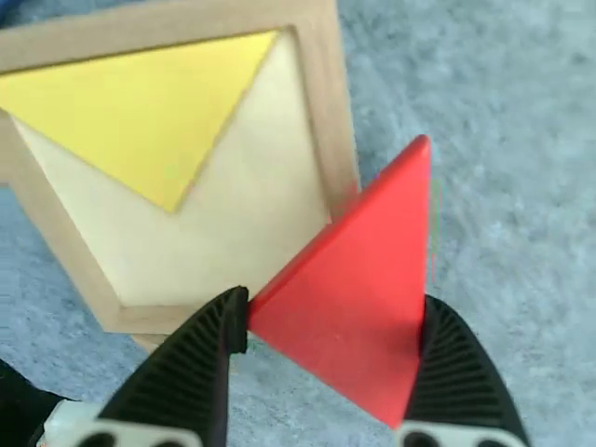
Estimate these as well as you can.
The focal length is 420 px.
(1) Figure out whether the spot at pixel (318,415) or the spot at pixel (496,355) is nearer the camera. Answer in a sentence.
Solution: Depth-wise, of the spot at pixel (496,355) and the spot at pixel (318,415), the nearer is the spot at pixel (496,355).
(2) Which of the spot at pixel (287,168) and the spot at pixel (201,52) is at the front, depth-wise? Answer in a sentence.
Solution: Of the spot at pixel (287,168) and the spot at pixel (201,52), the camera is closer to the spot at pixel (201,52).
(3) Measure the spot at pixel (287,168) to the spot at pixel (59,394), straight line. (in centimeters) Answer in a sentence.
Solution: Going straight from the spot at pixel (287,168) to the spot at pixel (59,394) covers 21.8cm.
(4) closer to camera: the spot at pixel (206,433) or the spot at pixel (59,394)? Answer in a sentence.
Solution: Between the spot at pixel (59,394) and the spot at pixel (206,433), the nearer to the camera turns out to be the spot at pixel (206,433).
